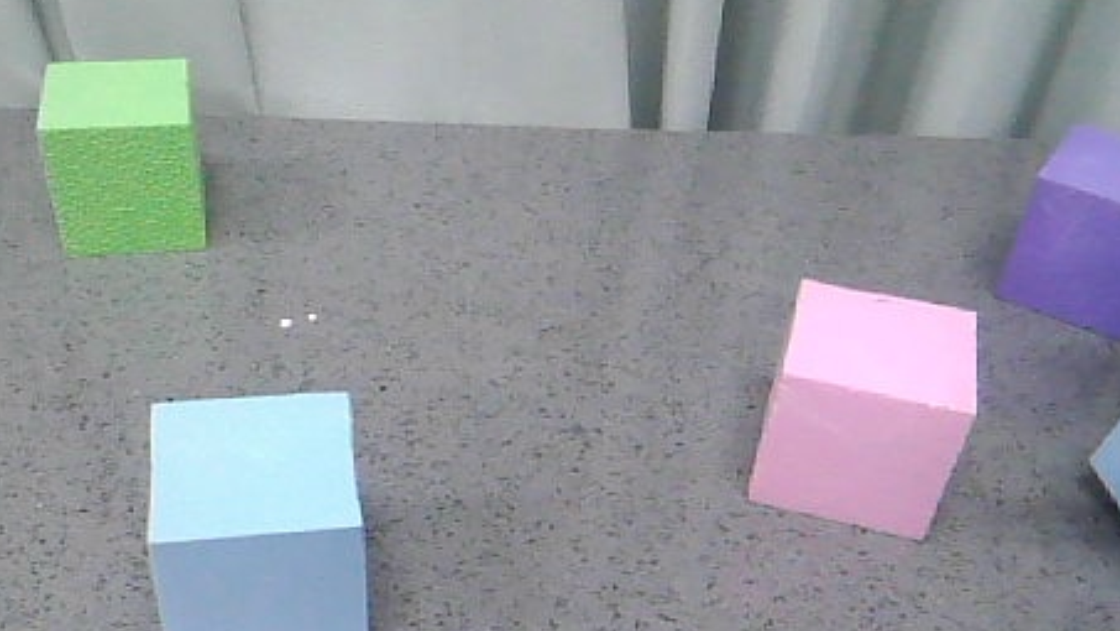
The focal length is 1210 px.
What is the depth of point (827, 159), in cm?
63.6
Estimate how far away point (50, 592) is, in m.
0.394
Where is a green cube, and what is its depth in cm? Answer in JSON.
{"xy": [119, 147], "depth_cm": 50.3}
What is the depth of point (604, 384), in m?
0.488
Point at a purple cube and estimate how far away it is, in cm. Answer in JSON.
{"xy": [1113, 201], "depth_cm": 49.6}
